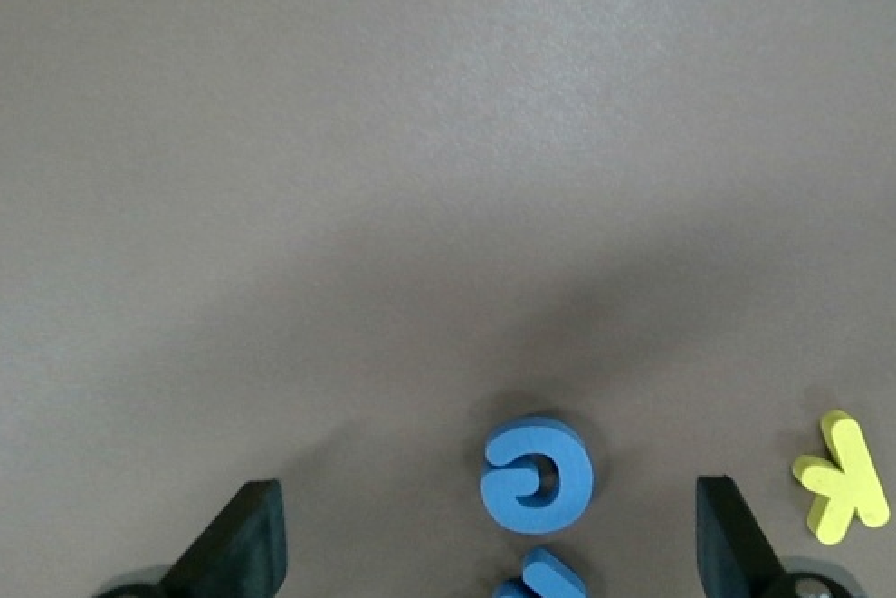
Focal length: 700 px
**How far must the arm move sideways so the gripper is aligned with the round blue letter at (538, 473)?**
right 11 mm

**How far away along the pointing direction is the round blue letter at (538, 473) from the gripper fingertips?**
32 mm

